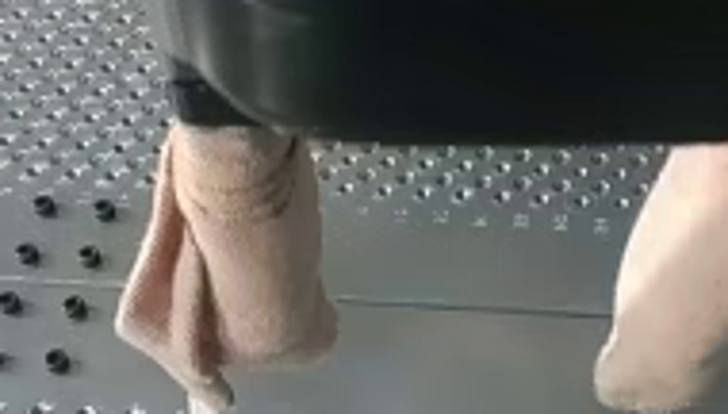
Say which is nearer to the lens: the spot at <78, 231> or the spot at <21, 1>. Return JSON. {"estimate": "spot at <78, 231>"}
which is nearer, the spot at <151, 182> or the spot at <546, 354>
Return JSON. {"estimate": "spot at <546, 354>"}
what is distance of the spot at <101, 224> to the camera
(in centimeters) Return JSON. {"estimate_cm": 58.0}
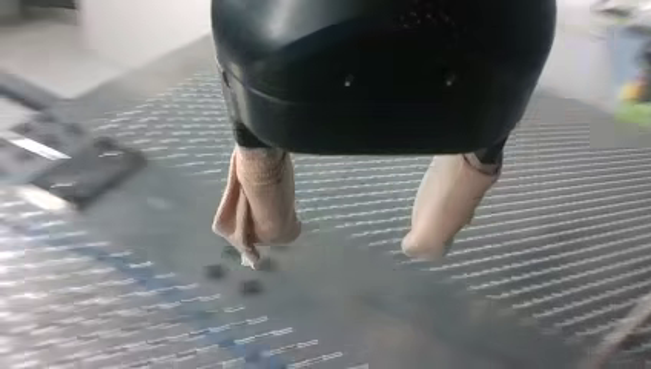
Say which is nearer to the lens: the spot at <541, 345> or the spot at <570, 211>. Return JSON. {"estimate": "spot at <541, 345>"}
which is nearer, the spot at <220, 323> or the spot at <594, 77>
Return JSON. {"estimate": "spot at <220, 323>"}
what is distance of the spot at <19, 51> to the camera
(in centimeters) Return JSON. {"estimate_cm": 181.2}
